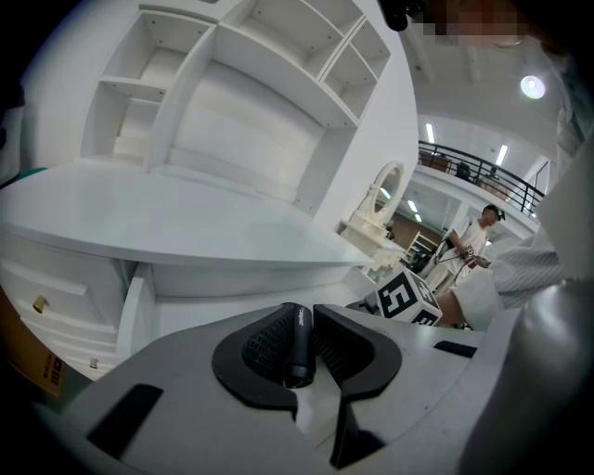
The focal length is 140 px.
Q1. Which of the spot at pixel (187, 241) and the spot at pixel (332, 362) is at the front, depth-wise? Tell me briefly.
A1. The spot at pixel (332, 362), it seems.

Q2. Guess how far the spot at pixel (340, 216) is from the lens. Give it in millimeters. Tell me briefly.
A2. Around 1219mm.

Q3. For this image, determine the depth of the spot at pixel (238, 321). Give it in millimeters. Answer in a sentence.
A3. Its depth is about 77mm.

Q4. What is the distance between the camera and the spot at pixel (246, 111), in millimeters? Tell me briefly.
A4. 487mm or so.

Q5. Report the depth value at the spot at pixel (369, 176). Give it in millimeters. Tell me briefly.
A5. Approximately 1162mm.

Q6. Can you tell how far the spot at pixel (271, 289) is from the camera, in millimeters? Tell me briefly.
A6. About 309mm from the camera.

